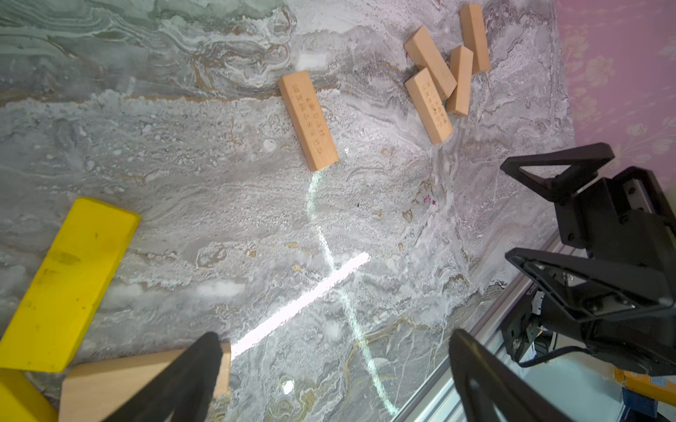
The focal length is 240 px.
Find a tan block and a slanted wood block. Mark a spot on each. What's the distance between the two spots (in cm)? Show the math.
Tan block: pixel (428, 104), depth ≈ 26.1 cm
Slanted wood block: pixel (461, 53), depth ≈ 28.5 cm
Offset in the image plane ≈ 8.4 cm
Depth offset = 28.5 − 26.1 = 2.4 cm
Total distance = √(offset in the image plane² + depth offset²) = √(8.4² + 2.4²) = 8.7 cm
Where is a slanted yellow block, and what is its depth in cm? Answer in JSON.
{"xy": [74, 279], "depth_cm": 13.5}
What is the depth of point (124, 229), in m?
0.145
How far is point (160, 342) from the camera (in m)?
0.167
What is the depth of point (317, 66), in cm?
21.5
